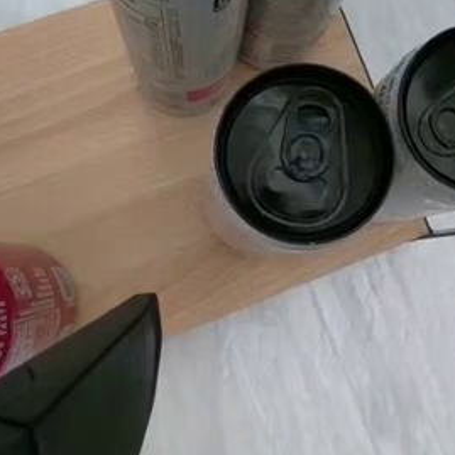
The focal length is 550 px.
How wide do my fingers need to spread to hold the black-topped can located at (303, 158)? 0.053 metres.
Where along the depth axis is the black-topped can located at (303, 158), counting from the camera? 0.159 metres.
